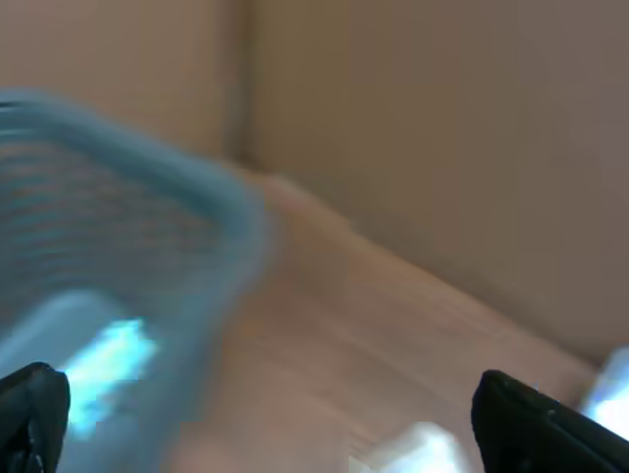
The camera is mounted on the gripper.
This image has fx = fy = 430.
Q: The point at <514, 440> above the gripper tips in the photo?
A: No.
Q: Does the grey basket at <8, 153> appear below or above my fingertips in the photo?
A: The grey basket at <8, 153> appears above the fingertips in the photo.
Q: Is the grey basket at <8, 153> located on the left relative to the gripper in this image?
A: Yes
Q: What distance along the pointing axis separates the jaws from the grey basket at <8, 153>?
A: About 11.5 inches, forward only.
